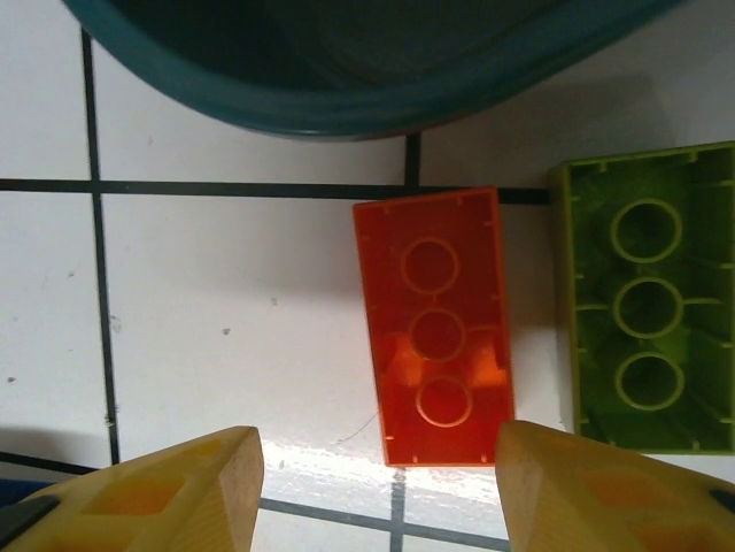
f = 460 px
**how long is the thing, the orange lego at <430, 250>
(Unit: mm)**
62 mm

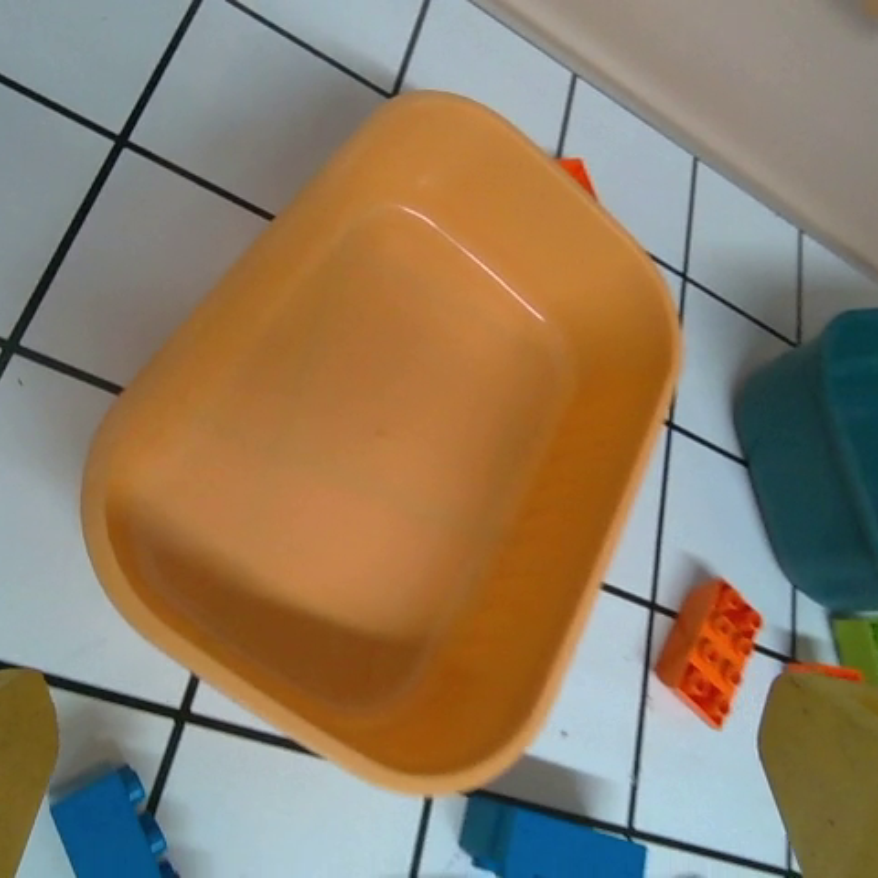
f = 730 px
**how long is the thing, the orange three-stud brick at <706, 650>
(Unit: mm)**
59 mm

